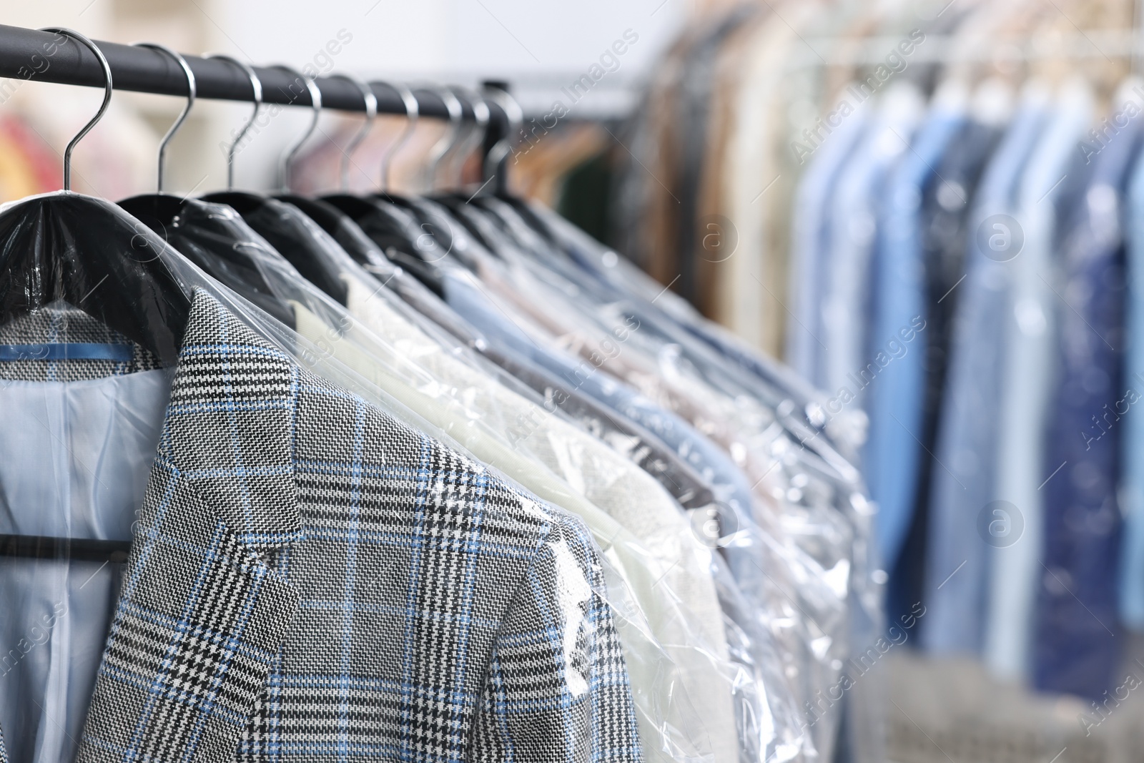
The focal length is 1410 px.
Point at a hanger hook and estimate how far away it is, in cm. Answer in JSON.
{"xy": [101, 105], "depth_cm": 71.7}
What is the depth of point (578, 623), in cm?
63.4
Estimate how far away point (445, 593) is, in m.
0.64
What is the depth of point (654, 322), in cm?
103.8
